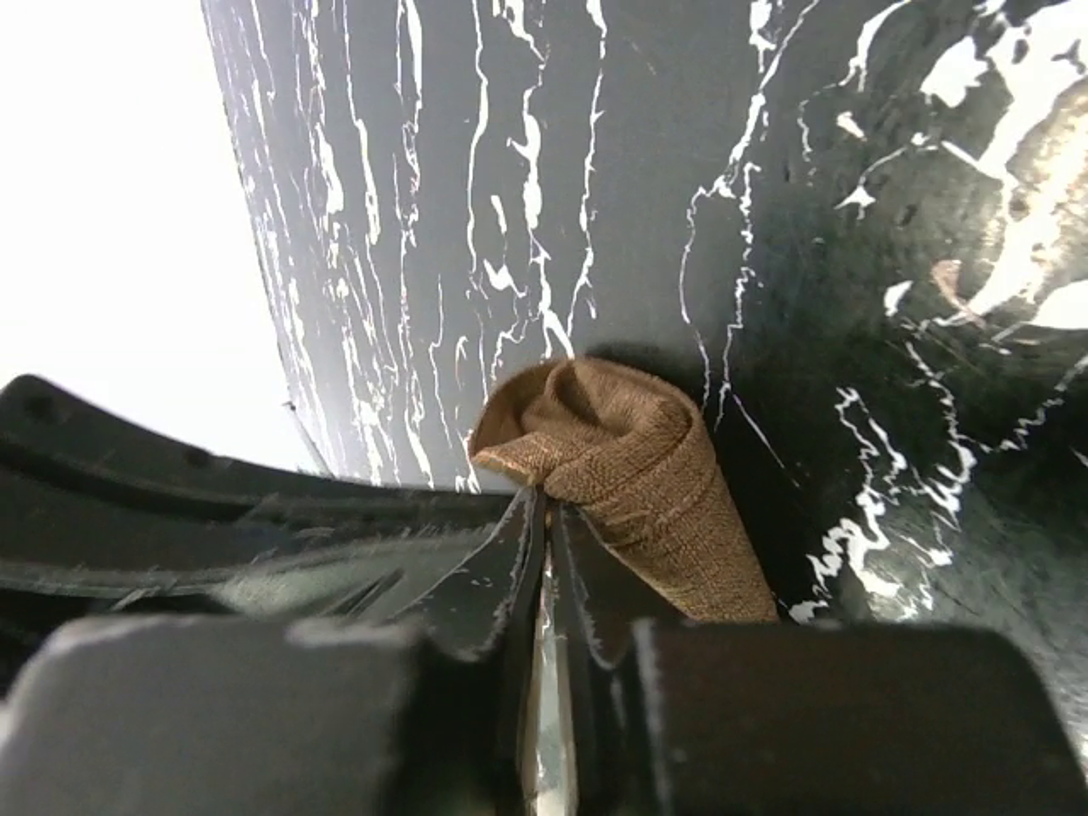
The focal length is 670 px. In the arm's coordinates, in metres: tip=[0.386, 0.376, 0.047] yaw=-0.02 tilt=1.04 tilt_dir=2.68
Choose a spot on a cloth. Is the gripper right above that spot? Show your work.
Cloth: at (614, 441)
Where the gripper would land: (660, 456)
Gap right in the picture ~ 0.006 m (measured parallel to the ground, though from here the point appears left of the landing spot)
Gap up in the picture ~ 0.013 m
Picture right, in the arm's axes = (cos(yaw), sin(yaw)) = (cos(-0.02), sin(-0.02)) = (1.000, -0.020)
Picture up, in the arm's axes = (-sin(yaw), cos(yaw)) = (0.020, 1.000)
Move = gap right * picture right + gap up * picture up = 0.006 * (1.000, -0.020) + 0.013 * (0.020, 1.000) = (0.006, 0.013) m
New position = tip + move = (0.386, 0.376) + (0.006, 0.013) = (0.392, 0.389) m
Distance to move = sqrt(0.006**2 + 0.013**2) = 0.014 m
Lined up (within 0.02 m)? 0.014 < 0.02, so yes
